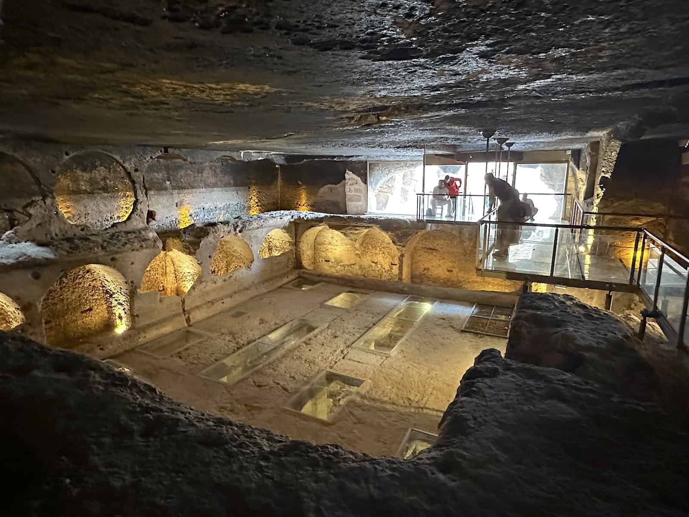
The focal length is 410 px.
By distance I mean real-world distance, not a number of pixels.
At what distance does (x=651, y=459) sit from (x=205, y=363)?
766cm

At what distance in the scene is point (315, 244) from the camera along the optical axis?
16.0 m

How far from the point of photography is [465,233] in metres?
13.5

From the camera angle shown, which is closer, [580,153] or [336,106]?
[336,106]

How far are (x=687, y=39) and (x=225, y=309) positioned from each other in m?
10.8

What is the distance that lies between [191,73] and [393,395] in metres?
5.98

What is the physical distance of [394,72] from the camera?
8.92ft

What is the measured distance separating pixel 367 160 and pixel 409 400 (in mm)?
10008

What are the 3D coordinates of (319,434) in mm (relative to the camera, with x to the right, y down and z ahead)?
(-365, 2602, 6004)

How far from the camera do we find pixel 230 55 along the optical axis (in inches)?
87.7

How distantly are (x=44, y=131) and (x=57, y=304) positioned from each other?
5.34m

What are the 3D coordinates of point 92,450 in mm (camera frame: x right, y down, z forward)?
(-1059, 808, 1710)

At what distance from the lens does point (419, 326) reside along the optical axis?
10070mm

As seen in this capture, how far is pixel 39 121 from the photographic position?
497cm

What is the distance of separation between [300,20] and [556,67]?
1874 mm

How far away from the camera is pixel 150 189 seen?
11031 mm

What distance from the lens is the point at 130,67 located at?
2467mm

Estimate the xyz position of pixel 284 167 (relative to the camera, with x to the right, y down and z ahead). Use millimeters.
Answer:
(-2307, -3523, 15742)

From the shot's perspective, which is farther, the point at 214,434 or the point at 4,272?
the point at 4,272

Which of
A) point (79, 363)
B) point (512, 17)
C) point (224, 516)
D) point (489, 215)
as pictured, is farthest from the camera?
point (489, 215)

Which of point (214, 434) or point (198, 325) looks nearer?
point (214, 434)

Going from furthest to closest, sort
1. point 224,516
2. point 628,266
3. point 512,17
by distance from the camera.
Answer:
point 628,266 → point 512,17 → point 224,516

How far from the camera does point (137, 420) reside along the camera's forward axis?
1.93m
